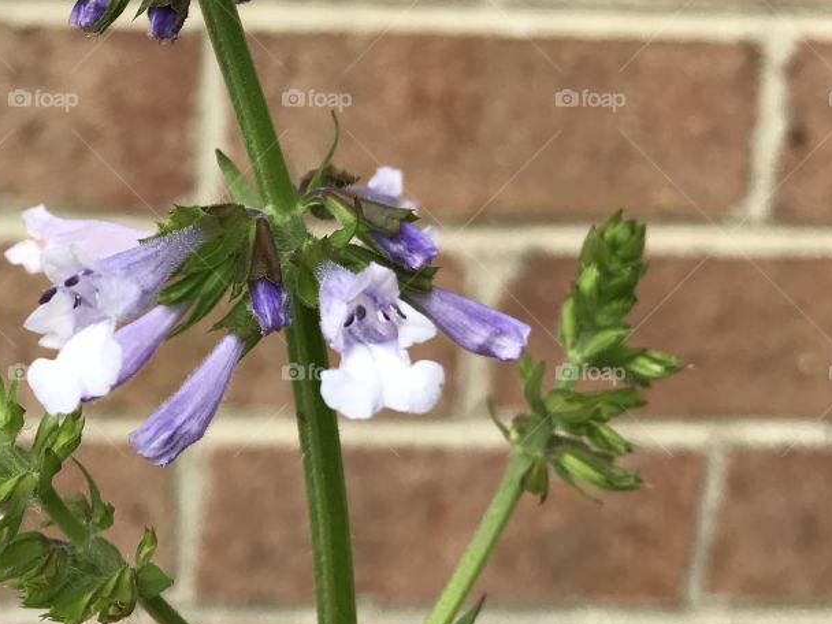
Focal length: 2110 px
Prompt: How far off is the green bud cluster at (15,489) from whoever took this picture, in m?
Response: 0.252 m

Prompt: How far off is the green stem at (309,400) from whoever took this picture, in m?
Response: 0.258 m

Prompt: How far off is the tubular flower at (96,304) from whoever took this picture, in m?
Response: 0.259 m

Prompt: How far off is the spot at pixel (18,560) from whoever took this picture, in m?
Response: 0.255 m

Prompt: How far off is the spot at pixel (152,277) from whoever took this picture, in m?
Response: 0.261 m

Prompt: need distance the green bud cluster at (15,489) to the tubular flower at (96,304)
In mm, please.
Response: 24 mm

